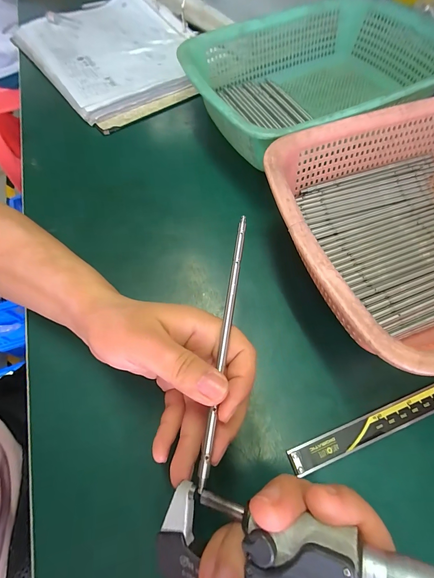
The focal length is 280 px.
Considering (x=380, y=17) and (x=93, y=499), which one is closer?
(x=93, y=499)

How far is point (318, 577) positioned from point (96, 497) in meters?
0.159

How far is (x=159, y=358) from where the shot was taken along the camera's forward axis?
0.521ft

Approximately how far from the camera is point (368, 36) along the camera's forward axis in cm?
36.3

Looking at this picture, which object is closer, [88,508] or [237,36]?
[88,508]

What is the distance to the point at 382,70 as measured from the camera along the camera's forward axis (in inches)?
14.32

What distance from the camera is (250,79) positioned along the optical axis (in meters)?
0.389

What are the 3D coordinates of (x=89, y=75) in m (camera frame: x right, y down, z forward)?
(-0.180, -0.305, 0.398)

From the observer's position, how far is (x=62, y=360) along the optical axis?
24.5 centimetres

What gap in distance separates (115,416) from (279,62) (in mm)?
488

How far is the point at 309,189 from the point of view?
11.33 inches

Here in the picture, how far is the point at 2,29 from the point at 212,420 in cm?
110.3

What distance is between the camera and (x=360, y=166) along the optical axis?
0.288 m

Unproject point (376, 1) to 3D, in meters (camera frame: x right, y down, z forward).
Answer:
(0.210, -0.378, 0.339)

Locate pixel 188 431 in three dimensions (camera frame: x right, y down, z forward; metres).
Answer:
(-0.016, 0.084, 0.176)

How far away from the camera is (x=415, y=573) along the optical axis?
104 mm

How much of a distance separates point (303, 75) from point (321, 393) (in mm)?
447

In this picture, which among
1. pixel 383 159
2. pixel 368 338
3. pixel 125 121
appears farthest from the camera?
pixel 125 121

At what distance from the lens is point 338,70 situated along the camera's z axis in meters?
0.395

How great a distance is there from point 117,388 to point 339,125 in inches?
11.97

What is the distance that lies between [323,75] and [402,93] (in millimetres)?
196

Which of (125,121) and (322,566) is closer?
(322,566)

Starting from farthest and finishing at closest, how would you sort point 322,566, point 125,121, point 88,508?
point 125,121, point 88,508, point 322,566
